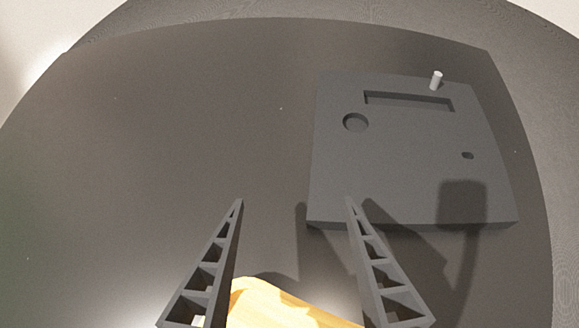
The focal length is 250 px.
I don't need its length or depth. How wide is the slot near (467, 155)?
0.9 cm.
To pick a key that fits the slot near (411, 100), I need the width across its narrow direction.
2.4 cm.
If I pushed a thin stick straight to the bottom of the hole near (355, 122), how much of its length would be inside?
0.8 cm.
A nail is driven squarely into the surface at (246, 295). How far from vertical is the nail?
0°.
